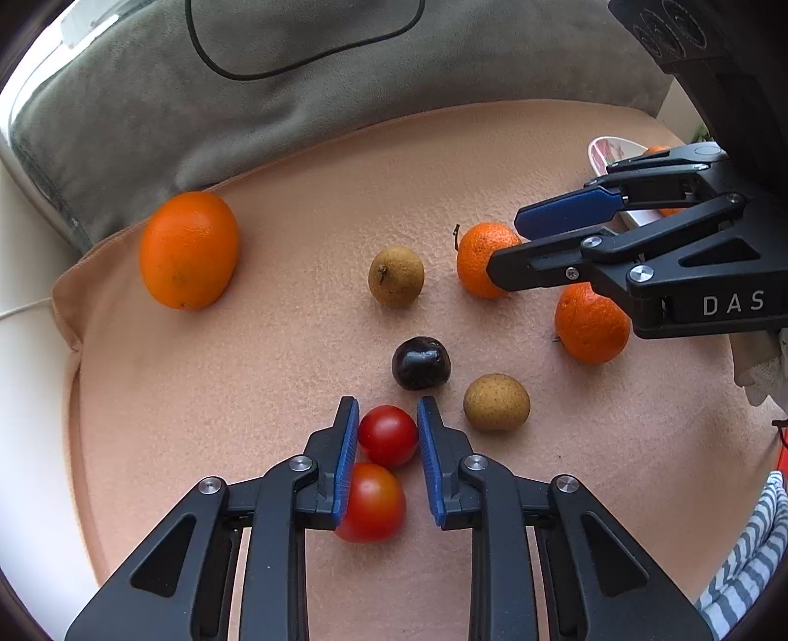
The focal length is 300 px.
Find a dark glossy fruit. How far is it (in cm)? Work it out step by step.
Location: (421, 363)
Edge pixels: (391, 369), (449, 356)
Apparent size = sqrt((449 - 391)**2 + (369 - 356)**2) = 59 px
True size ~ 2.4 cm
Depth = focal length * true size / apparent size = 300 * 2.4 / 59 = 12.2 cm
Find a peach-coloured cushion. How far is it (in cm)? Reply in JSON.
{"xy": [246, 394], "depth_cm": 13.5}
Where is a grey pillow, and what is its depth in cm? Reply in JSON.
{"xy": [296, 98], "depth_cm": 16.4}
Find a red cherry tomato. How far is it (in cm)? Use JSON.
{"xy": [388, 437], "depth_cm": 10.8}
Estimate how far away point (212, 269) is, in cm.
14.3
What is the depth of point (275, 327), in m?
0.150
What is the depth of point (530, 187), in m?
0.182
